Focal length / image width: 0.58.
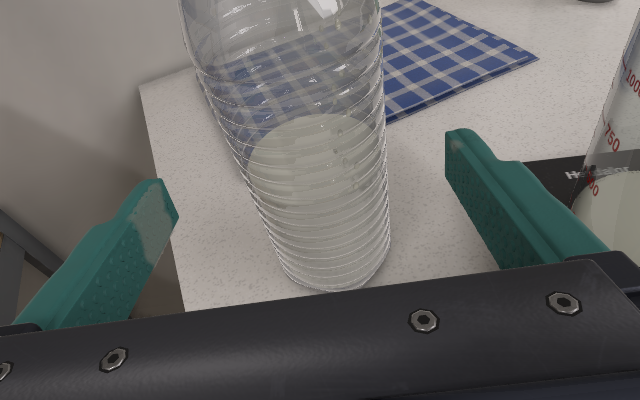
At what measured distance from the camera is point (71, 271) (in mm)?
106

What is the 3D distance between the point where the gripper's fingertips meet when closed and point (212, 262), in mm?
170

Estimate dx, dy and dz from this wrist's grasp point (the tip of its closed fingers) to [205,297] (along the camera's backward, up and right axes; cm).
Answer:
(-12.1, -7.9, -7.6)

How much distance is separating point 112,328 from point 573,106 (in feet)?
1.308

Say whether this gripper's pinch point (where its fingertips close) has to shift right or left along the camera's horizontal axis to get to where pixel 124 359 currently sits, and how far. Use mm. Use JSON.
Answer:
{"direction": "left", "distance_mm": 25}

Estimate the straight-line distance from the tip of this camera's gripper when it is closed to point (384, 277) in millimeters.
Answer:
135

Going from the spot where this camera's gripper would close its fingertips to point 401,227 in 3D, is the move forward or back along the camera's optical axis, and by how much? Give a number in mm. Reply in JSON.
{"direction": "forward", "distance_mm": 134}

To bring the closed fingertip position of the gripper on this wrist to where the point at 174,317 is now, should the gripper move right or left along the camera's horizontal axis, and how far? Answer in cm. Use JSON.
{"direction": "left", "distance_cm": 2.0}

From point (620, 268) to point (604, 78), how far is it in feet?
1.253

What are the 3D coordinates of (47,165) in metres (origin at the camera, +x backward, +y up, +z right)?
(-0.528, 0.048, -0.379)

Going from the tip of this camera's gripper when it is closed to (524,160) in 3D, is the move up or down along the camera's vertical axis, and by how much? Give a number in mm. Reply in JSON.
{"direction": "up", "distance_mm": 23}

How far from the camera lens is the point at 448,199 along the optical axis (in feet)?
0.973

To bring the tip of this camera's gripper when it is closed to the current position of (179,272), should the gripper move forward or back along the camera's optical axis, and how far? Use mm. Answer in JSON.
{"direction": "forward", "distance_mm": 140}

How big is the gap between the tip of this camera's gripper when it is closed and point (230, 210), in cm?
18.9

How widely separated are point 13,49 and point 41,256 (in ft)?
1.016

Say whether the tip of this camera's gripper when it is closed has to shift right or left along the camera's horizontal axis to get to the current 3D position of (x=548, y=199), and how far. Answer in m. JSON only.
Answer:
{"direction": "right", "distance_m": 0.065}

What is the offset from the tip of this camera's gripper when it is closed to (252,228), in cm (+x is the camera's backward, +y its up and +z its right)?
(-15.7, -3.3, -4.9)

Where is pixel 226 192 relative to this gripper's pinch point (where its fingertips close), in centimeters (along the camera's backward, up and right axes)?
(-19.0, -0.3, -7.8)

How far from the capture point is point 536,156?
1.022ft

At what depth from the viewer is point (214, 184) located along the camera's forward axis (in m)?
0.353
